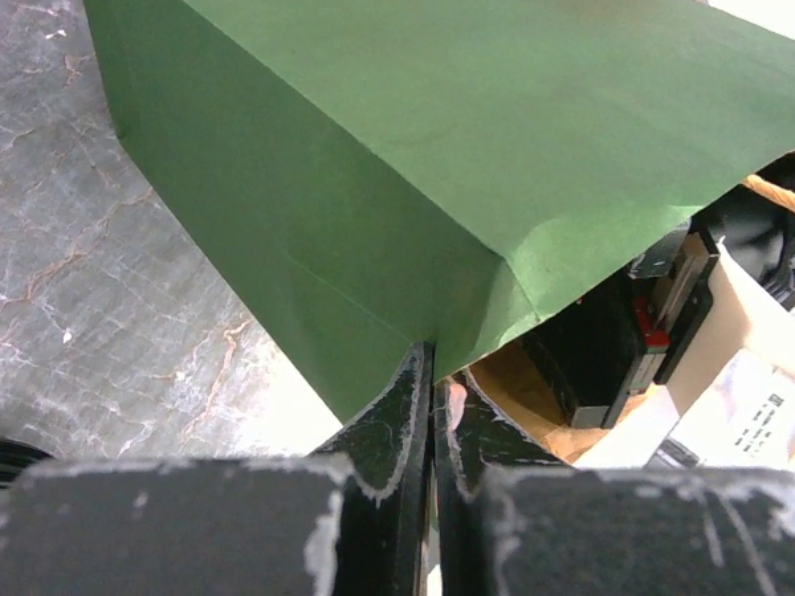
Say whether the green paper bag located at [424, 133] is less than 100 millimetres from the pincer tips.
yep

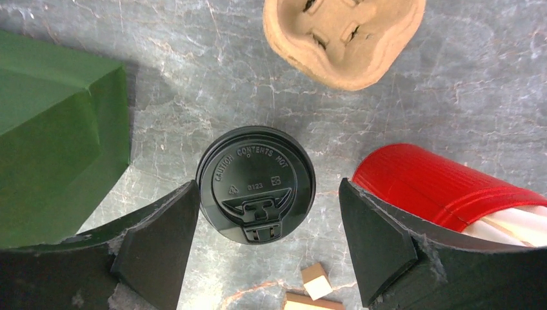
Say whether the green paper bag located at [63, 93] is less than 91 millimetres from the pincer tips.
nope

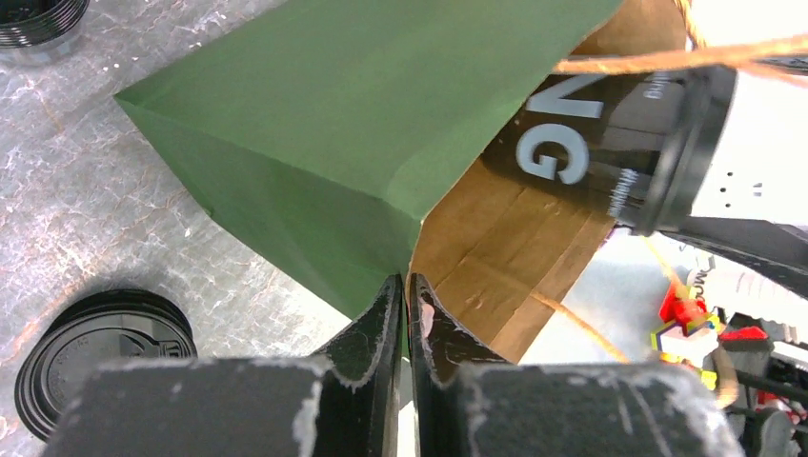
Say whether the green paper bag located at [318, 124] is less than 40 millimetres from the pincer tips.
nope

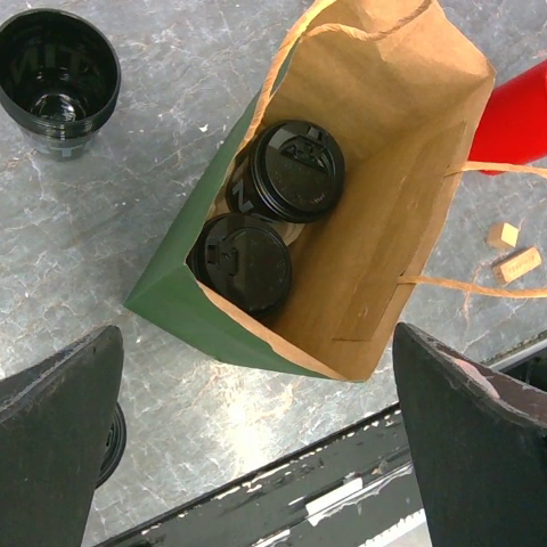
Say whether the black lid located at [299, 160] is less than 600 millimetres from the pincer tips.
yep

